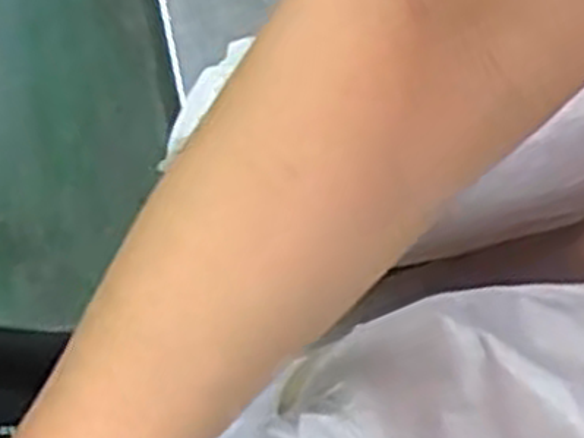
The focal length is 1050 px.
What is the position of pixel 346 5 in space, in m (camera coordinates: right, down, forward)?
(0.013, -0.051, 0.257)

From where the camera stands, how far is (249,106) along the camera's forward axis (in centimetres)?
26.4

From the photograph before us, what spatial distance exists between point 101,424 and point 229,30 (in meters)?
0.357

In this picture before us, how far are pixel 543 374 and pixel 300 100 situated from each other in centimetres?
13.9

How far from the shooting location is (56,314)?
52.4 cm

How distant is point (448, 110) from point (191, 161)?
2.58 inches

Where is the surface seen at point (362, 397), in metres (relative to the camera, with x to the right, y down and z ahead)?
(0.021, 0.054, 0.316)

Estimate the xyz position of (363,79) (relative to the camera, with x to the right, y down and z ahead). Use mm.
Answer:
(17, -33, 256)

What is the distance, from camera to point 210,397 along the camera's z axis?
0.269 meters

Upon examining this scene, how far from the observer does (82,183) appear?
550 mm

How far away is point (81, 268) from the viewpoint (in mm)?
534

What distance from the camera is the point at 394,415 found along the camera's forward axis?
1.029 ft

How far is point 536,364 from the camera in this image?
1.129ft

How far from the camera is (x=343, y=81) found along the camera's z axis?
0.841ft

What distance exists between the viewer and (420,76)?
257 mm
